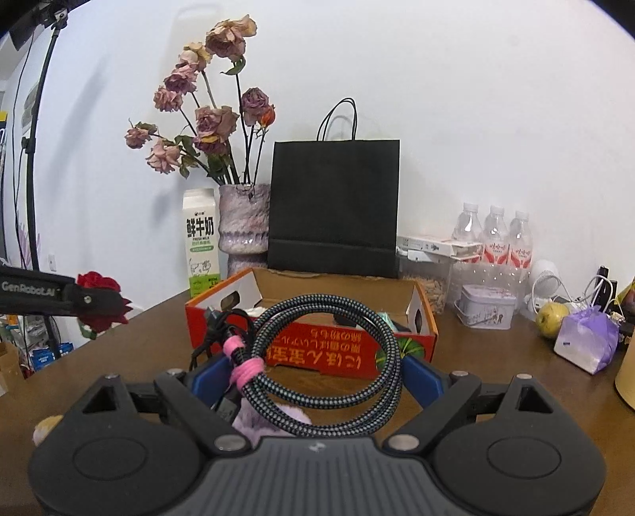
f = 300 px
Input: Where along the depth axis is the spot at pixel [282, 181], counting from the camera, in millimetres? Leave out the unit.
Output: 548
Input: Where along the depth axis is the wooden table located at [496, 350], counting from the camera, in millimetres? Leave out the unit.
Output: 408
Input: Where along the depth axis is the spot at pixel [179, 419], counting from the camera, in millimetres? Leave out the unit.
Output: 64
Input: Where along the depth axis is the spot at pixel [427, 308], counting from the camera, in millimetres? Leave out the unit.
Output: 390
